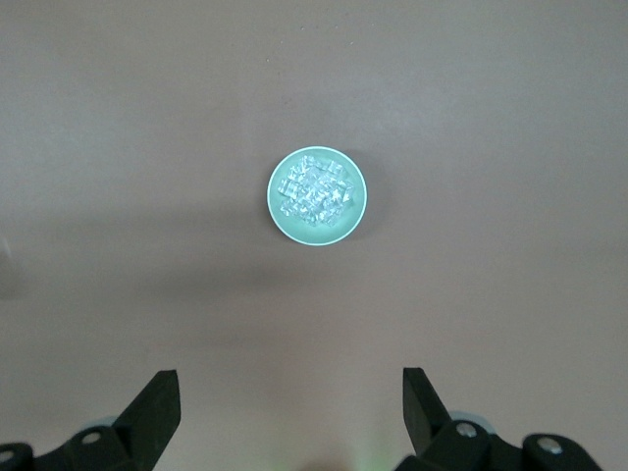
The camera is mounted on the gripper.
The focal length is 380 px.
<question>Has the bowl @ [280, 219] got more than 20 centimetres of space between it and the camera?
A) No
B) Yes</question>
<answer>B</answer>
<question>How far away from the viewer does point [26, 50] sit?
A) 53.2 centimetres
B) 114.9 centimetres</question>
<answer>A</answer>
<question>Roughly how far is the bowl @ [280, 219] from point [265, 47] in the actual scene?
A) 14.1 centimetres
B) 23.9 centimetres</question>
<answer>B</answer>
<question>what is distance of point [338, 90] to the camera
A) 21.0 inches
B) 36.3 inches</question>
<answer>A</answer>
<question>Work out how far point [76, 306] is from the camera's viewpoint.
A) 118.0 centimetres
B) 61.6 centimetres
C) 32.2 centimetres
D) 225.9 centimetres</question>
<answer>B</answer>
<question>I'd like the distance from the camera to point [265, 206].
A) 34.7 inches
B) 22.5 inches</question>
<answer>B</answer>
